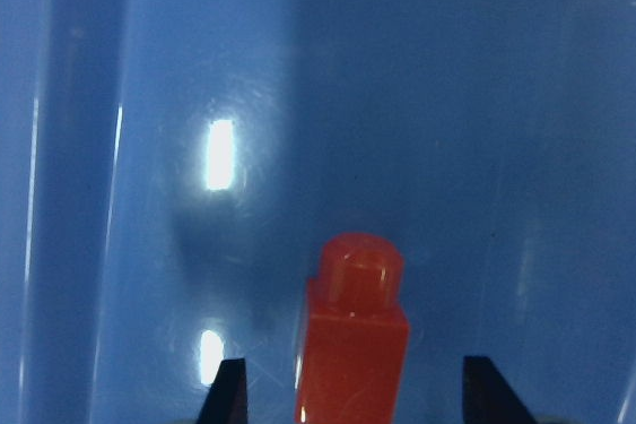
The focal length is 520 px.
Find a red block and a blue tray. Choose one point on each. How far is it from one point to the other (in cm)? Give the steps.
Red block: pixel (353, 356), depth ≈ 16.7 cm
Blue tray: pixel (458, 92), depth ≈ 18.1 cm
Offset in the image plane ≈ 9.5 cm
Depth offset = 18.1 - 16.7 = 1.4 cm
Total distance = √(offset in the image plane² + depth offset²) = √(9.5² + 1.4²) = 9.6 cm
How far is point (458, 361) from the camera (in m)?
0.202
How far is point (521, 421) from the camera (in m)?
0.120
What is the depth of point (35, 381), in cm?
17.4
